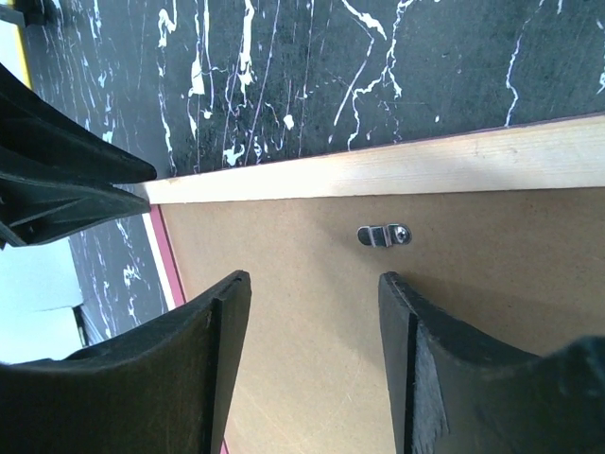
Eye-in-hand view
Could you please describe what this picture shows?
A flat brown panel with a pale wooden edge and a small metal clip screwed near it lies on a black, white-veined surface, with black gripper fingers at the bottom and another black pronged object at the left.
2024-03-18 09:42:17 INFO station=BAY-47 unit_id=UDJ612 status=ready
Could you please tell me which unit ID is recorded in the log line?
The recorded unit ID is UDJ612.
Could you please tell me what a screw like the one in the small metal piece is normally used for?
It is normally used to fasten parts together.
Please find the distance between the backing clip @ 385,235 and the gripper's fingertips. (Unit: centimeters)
3.1 cm.
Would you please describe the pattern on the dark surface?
White, marble-like veins
